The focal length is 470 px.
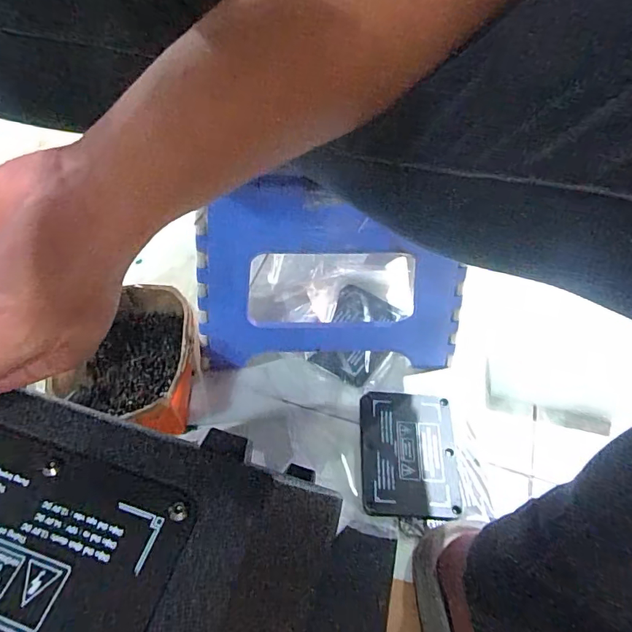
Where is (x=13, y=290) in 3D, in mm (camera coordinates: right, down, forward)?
(-117, -10, 182)

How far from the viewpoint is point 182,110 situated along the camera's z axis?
0.627 feet

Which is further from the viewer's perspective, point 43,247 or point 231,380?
point 231,380

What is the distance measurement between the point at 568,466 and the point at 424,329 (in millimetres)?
219

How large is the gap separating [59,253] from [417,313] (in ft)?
1.369

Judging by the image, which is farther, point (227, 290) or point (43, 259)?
point (227, 290)

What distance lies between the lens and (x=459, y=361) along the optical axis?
621 mm

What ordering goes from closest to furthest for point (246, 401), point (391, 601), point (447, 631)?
point (447, 631)
point (391, 601)
point (246, 401)

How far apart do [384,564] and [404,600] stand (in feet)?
0.114

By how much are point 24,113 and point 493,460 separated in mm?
542

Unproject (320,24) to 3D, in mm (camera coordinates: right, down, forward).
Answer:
(2, -109, 177)

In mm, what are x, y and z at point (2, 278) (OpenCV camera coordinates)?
(-122, -14, 183)

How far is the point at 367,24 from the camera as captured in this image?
17.5 centimetres

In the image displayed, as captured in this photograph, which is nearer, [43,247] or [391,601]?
[43,247]

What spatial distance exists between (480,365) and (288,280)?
0.945ft

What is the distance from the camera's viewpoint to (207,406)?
56.1 centimetres

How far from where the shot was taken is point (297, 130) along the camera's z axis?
20.1 centimetres

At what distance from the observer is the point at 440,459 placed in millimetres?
527

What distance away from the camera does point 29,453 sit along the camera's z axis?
0.213m

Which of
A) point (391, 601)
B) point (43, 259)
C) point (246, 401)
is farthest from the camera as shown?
point (246, 401)

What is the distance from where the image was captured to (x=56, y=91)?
1.001 ft

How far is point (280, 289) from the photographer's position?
2.239ft

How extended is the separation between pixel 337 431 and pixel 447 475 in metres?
0.130
